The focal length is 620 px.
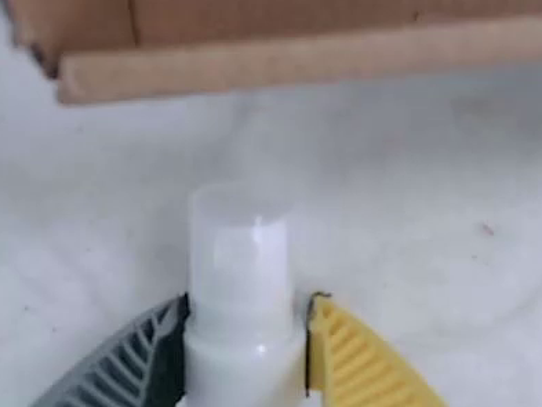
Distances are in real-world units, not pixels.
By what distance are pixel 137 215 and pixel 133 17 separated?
0.128 ft

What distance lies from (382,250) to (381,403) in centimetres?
4.3

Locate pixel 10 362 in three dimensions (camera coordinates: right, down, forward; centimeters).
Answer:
(-5.6, 3.4, 13.1)

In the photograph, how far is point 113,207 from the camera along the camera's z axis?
0.418 ft

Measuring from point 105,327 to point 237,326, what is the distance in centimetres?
3.6

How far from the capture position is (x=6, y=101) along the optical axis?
0.122 meters

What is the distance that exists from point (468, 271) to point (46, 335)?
0.091m

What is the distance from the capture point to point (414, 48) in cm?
6.6

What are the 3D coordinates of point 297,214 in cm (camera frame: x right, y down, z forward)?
(0.5, 0.2, 13.1)

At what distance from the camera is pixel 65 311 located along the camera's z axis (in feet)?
0.427

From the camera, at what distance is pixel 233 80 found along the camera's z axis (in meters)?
0.065

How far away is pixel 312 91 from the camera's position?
0.416ft

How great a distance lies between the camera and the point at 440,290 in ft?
0.445

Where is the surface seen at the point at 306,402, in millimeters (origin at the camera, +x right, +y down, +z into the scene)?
(8, 44, 138)

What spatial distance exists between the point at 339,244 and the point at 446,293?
0.026m

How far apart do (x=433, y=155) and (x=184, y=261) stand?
57 millimetres

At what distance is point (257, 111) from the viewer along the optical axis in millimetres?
126

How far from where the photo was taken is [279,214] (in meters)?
0.115
